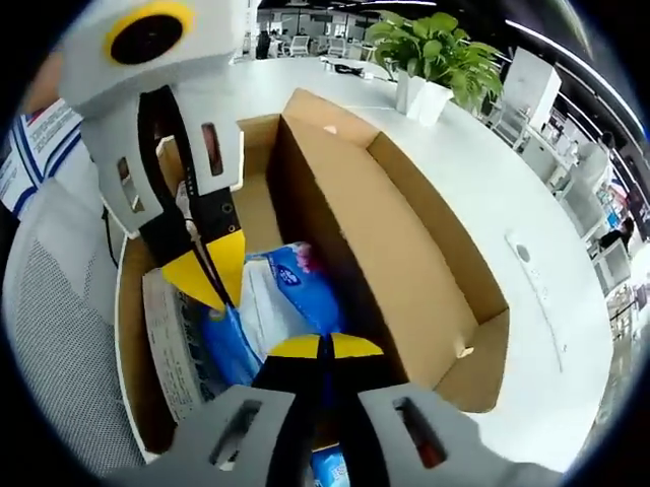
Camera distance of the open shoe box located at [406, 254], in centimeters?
I'd estimate 15.9 centimeters.
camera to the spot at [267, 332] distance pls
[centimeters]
Looks like 12.5 centimeters.
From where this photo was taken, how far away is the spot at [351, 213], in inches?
That's 5.8 inches.
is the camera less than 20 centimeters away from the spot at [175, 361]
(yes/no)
yes
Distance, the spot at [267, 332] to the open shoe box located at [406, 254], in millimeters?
I get 117 millimeters.
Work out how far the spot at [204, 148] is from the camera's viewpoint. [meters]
0.080 meters or so.
